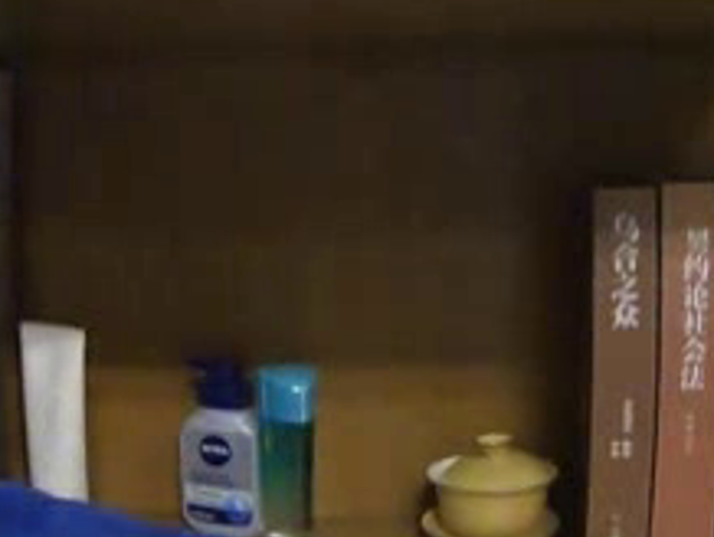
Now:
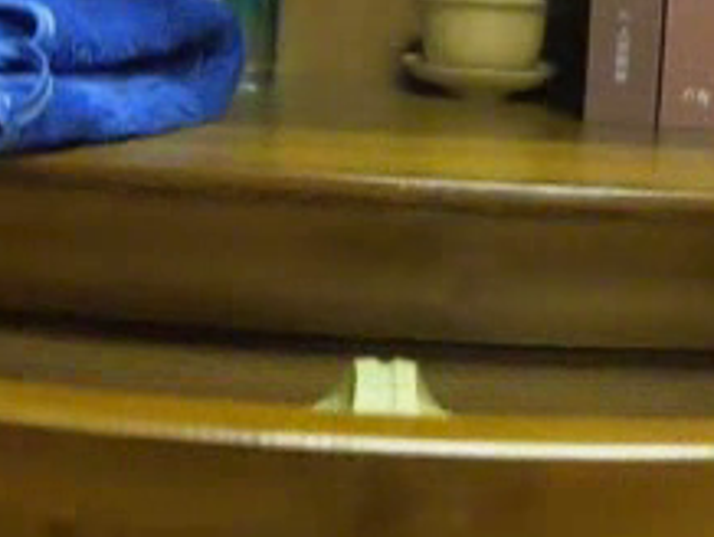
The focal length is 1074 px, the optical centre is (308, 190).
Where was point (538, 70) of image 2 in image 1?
[541, 533]
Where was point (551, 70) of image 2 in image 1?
[552, 530]
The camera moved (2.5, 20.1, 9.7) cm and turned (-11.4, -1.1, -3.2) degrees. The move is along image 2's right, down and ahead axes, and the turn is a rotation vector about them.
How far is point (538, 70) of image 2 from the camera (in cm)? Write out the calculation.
Match in image 1: (541, 533)
Lens distortion: too large to triangulate
Depth: about 57.5 cm
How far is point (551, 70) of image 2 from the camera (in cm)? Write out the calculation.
Match in image 1: (552, 530)
Lens distortion: too large to triangulate
Depth: about 58.1 cm
